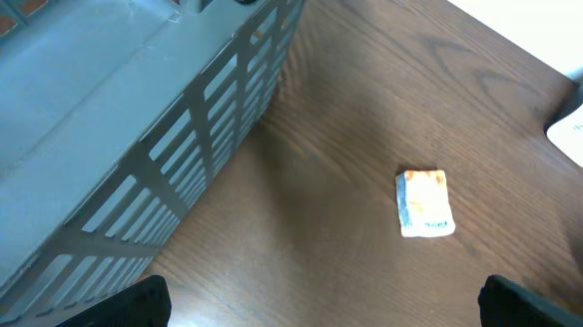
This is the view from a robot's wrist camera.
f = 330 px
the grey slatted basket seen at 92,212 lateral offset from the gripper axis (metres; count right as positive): -0.086
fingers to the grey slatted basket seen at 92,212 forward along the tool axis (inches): 1.3
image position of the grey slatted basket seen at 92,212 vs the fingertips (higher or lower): higher
